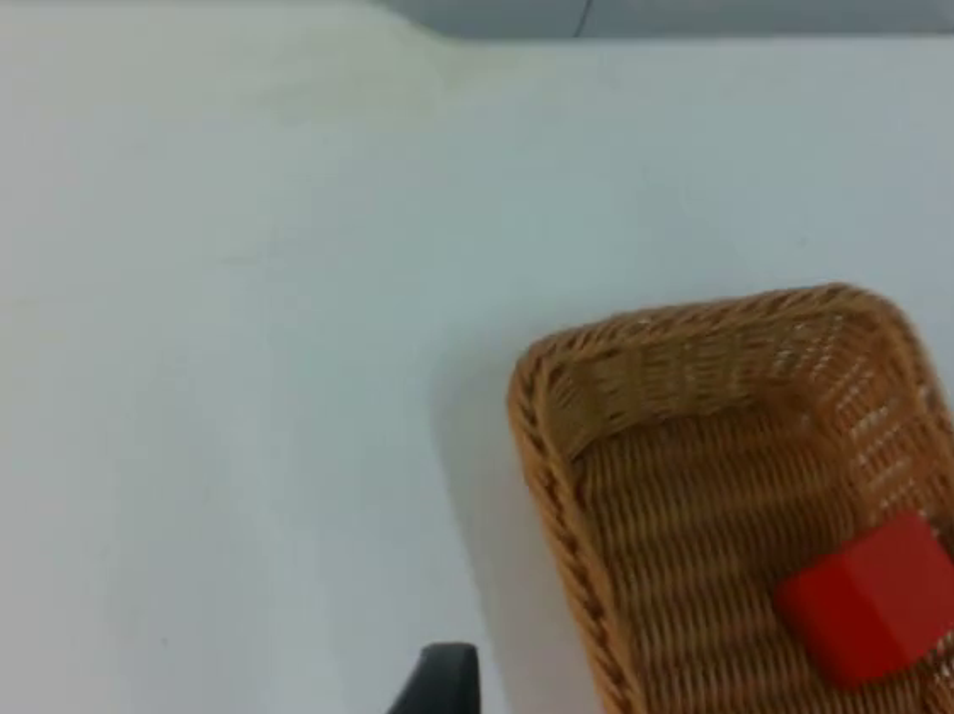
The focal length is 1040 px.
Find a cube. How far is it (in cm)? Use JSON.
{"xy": [876, 595], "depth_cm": 42.3}
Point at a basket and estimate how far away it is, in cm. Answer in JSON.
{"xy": [553, 439], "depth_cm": 45.4}
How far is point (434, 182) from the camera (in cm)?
55.6
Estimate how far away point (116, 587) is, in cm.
42.1
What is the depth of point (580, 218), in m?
0.568
